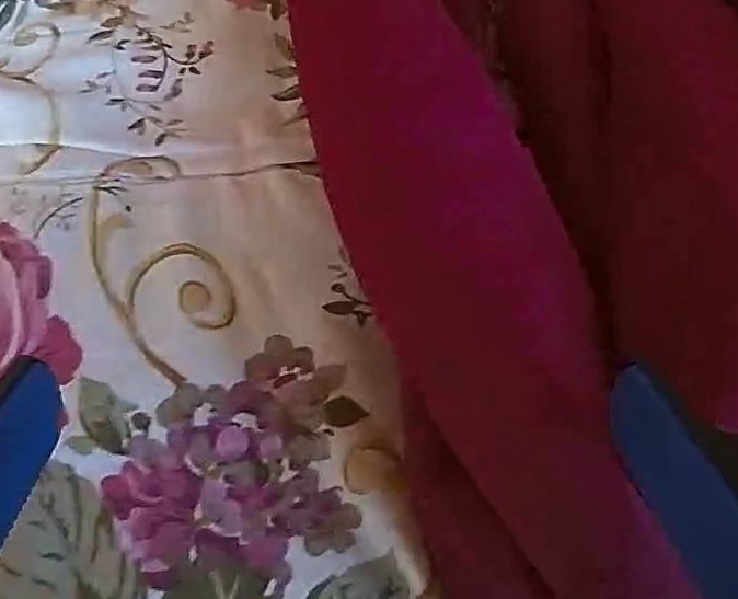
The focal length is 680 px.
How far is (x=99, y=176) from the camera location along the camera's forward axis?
0.196 m

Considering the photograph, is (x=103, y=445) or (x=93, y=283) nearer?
(x=103, y=445)

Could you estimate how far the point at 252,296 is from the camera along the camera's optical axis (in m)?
0.180

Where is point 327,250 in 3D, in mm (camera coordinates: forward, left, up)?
(188, 11, 14)

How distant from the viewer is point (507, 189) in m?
0.150

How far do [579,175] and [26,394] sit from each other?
145 millimetres

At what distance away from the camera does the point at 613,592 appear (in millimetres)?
111

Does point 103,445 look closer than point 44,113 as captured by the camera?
Yes

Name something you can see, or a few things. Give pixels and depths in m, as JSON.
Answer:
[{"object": "crumpled dark-red knitted garment", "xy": [612, 125], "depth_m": 0.176}]

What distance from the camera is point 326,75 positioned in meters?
0.172

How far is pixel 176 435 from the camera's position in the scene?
159 millimetres

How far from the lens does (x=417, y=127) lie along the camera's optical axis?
15.6cm

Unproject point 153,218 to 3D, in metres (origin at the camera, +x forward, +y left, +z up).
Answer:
(0.189, 0.063, 0.023)

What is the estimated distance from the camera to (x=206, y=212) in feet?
0.629

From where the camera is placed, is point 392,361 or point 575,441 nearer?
point 575,441

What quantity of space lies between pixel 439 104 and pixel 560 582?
0.363 ft

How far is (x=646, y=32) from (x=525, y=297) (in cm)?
10.4

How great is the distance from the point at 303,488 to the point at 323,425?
0.017 m
